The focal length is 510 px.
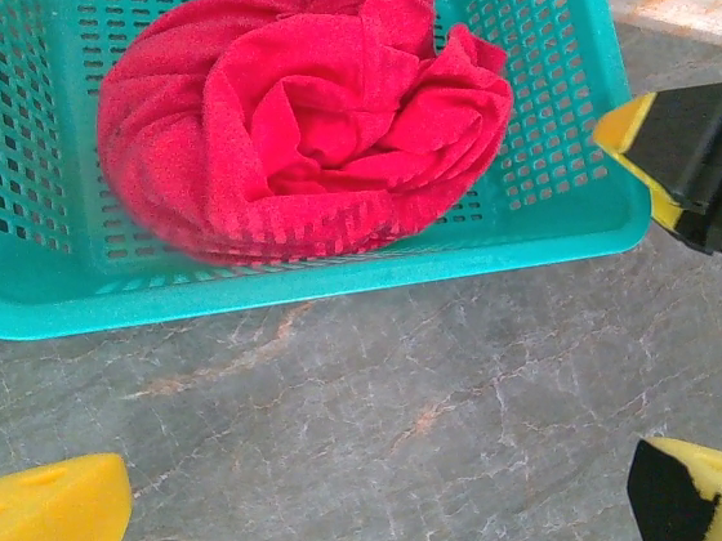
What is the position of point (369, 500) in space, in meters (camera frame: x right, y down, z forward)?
(0.005, 0.146, 0.318)

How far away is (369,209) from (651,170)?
0.148 metres

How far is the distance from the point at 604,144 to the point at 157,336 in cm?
27.7

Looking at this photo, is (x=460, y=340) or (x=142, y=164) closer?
(x=142, y=164)

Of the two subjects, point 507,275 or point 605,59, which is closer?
point 605,59

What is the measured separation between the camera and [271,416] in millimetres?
308

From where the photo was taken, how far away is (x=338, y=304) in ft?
1.096

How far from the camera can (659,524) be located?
80 millimetres

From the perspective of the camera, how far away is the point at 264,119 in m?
0.273

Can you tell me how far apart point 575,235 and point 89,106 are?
0.293 m

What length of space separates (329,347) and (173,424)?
10.2 cm

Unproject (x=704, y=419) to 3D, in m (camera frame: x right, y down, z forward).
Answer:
(0.291, 0.126, 0.418)

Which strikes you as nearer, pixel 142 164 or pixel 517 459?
pixel 142 164

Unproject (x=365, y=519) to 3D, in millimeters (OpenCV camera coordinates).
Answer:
(3, 157, 315)

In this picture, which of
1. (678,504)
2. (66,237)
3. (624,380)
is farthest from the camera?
(624,380)

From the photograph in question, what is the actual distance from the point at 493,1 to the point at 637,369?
1.008 ft

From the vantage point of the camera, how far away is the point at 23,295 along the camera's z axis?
0.659 feet

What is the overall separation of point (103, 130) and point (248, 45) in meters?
0.094

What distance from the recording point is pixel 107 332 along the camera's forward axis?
287mm

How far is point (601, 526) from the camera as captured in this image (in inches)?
14.51

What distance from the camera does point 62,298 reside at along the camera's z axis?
0.675 feet

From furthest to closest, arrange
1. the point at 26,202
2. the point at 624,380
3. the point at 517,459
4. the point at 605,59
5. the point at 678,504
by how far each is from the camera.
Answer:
the point at 624,380 > the point at 517,459 > the point at 605,59 > the point at 26,202 > the point at 678,504

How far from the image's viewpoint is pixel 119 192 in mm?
271
